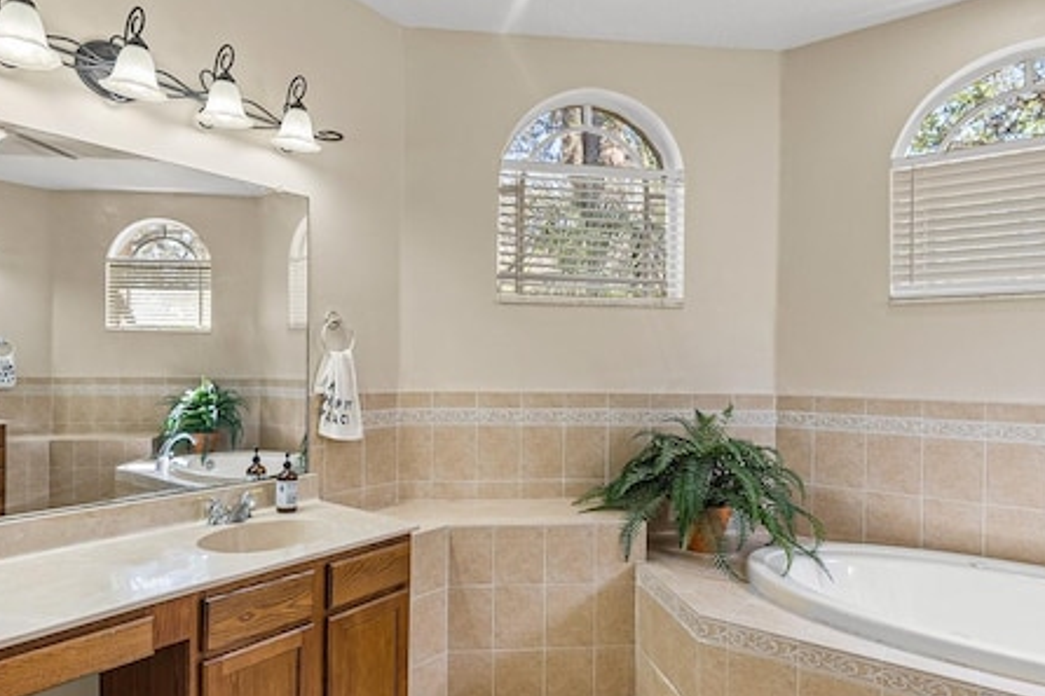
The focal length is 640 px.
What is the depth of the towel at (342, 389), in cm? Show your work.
Edge pixels: (334, 350), (341, 441)
Real size ~ 34.1 cm
Size in the image = sqrt((341 - 334)**2 + (441 - 350)**2) = 91 px
Depth = focal length * real size / size in the image = 640 * 34.1 / 91 = 239.8 cm
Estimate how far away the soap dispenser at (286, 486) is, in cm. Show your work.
Edge pixels: (287, 452), (286, 513)
Real size ~ 20.5 cm
Size in the image = sqrt((287 - 286)**2 + (513 - 452)**2) = 61 px
Depth = focal length * real size / size in the image = 640 * 20.5 / 61 = 215.1 cm
